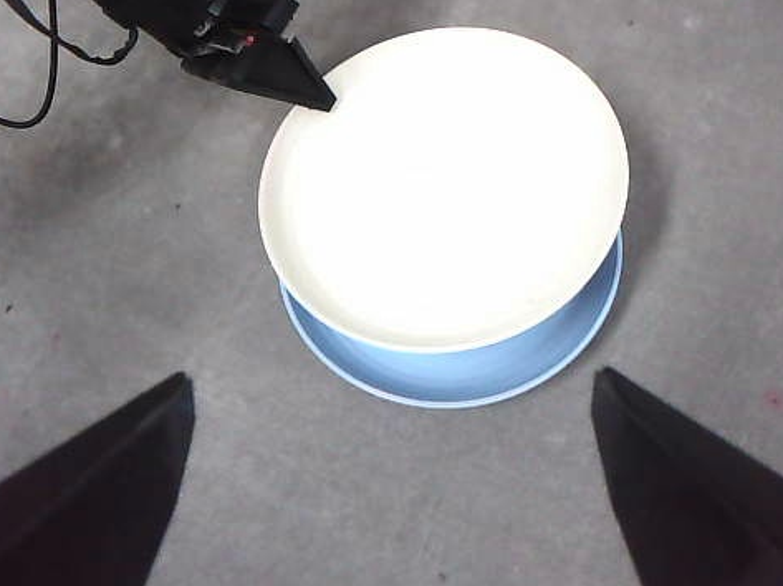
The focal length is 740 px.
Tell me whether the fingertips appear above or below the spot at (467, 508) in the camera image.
above
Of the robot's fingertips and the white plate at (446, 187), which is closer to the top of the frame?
the white plate at (446, 187)
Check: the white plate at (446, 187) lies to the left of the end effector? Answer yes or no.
no
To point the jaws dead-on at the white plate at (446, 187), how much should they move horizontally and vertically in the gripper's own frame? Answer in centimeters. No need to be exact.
right 3 centimeters / down 7 centimeters
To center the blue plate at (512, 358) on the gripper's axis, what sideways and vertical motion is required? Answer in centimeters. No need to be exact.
right 7 centimeters / down 15 centimeters
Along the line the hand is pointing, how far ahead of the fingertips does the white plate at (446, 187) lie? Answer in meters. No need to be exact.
0.31 meters
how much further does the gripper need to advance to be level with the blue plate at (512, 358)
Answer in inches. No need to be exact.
10 inches
